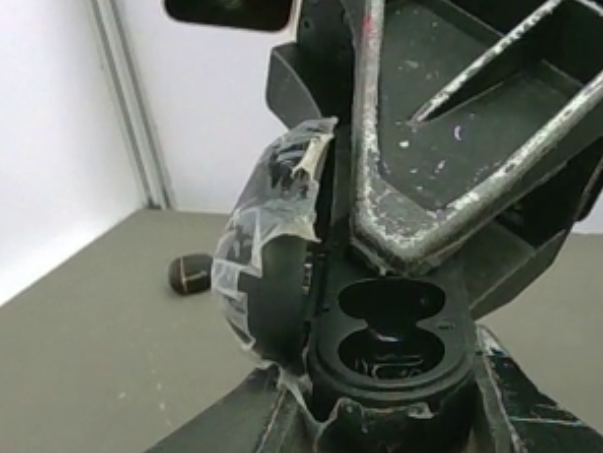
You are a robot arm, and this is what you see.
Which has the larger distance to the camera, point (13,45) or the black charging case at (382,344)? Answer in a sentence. Point (13,45) is more distant.
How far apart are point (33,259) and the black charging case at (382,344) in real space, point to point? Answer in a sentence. They're about 826 mm apart.
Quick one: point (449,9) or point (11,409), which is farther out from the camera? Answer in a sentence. Point (11,409) lies farther out.
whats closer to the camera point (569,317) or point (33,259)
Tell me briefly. Point (569,317), I think.
